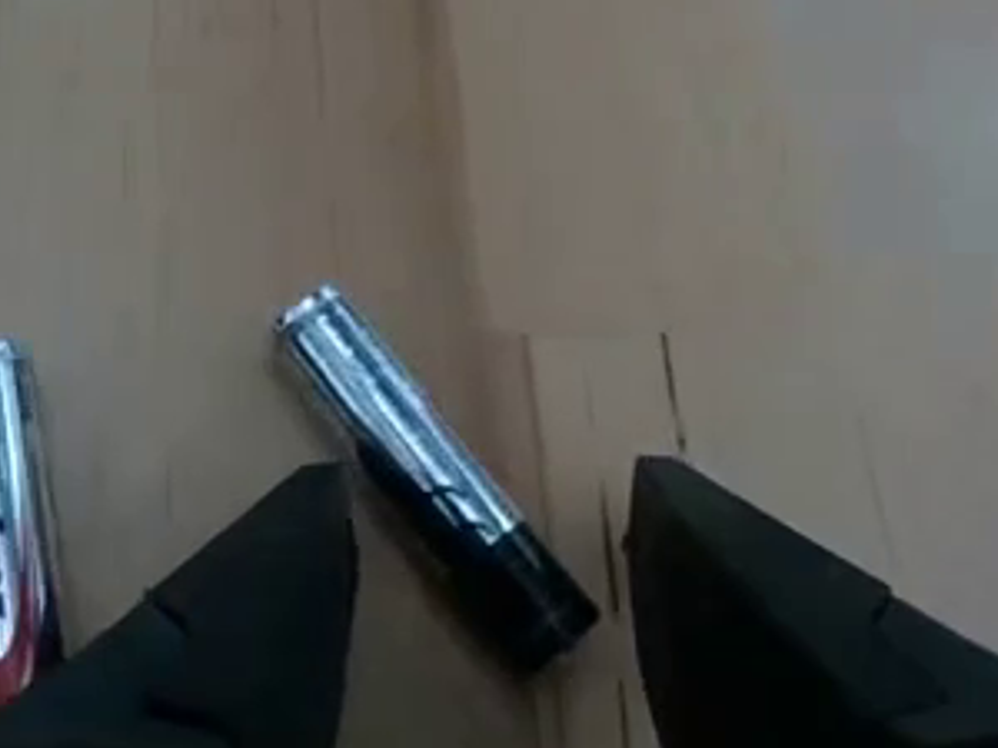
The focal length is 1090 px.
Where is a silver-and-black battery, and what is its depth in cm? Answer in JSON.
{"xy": [434, 470], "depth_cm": 10.3}
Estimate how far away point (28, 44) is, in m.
0.124
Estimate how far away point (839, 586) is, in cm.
7.5
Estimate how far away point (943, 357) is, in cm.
12.4
